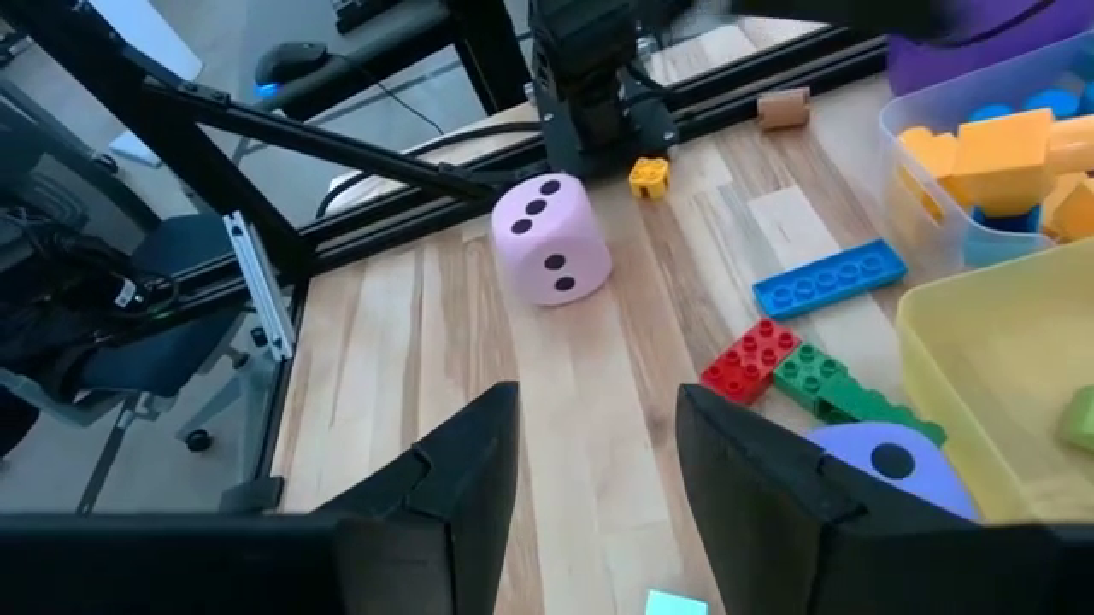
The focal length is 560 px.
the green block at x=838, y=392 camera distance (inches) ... 13
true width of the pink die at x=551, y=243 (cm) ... 8
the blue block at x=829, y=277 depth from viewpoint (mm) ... 394
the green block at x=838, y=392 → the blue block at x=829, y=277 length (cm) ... 10
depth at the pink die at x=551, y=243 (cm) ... 42
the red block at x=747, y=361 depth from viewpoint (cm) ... 37
